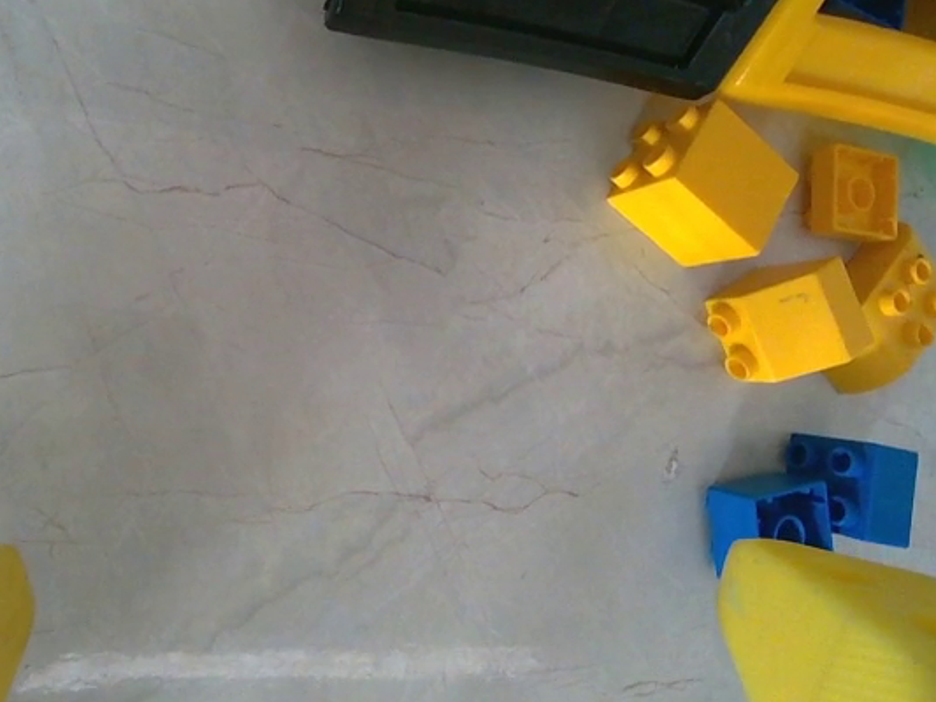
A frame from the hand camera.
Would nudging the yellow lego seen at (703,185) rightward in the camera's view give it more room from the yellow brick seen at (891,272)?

no

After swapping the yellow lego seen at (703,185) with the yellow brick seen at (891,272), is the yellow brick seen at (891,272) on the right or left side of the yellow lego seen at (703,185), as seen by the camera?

left

